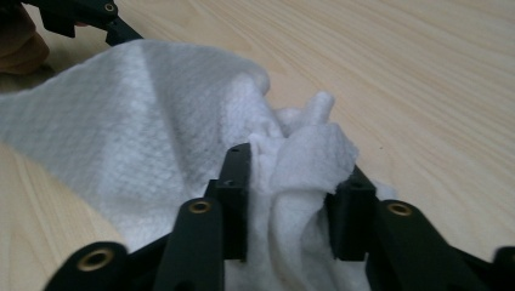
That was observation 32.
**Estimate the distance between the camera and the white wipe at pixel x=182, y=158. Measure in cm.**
10.7

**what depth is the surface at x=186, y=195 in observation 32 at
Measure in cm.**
10.3

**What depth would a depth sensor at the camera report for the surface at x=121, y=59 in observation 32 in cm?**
9.0

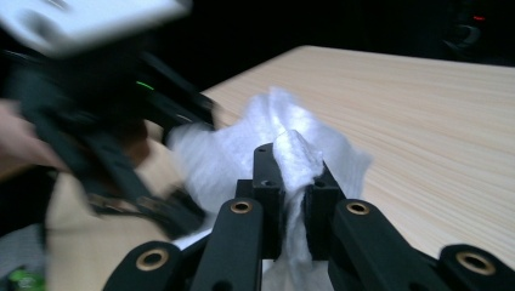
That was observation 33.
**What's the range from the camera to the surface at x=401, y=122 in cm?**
31.3

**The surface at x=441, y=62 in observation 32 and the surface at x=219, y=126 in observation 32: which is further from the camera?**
surface at x=441, y=62 in observation 32

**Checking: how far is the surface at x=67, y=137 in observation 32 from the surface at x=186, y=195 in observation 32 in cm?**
5.6

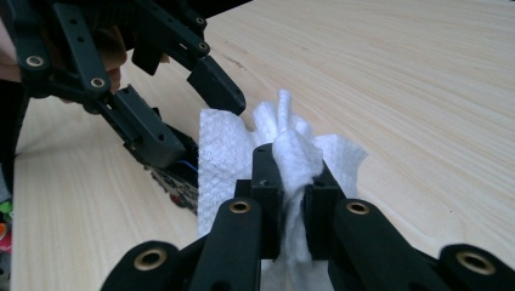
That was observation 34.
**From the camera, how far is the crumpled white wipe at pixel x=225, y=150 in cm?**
11.9

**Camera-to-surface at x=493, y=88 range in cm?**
23.6

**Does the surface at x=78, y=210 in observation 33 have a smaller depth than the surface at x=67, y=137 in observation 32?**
No

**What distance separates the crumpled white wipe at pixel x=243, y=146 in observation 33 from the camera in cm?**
11.1

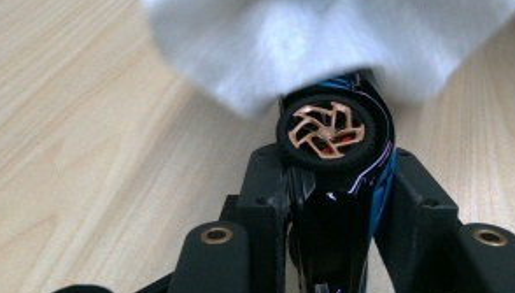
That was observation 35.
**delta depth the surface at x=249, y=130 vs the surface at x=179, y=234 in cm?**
2.7

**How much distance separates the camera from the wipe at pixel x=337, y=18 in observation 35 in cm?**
10.1

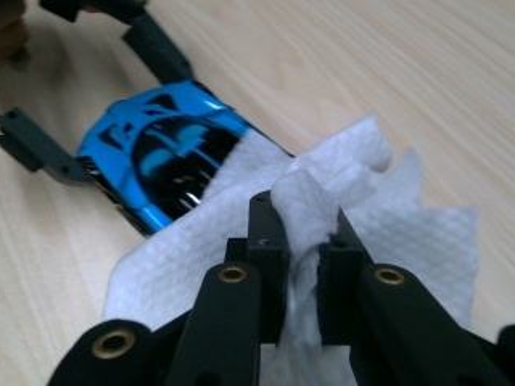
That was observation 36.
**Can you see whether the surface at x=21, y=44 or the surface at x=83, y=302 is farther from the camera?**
surface at x=21, y=44

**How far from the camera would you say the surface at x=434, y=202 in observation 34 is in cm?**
17.1

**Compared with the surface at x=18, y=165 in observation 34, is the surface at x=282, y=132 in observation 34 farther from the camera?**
No

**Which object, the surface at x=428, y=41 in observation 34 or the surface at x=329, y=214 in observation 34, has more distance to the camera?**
surface at x=428, y=41 in observation 34

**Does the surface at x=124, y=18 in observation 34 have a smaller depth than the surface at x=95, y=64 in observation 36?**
Yes

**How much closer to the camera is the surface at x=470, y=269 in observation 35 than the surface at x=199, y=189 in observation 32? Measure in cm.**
4.9

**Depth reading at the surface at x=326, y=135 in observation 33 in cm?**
10.8

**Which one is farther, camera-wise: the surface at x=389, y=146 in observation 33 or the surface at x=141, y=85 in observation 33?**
surface at x=389, y=146 in observation 33

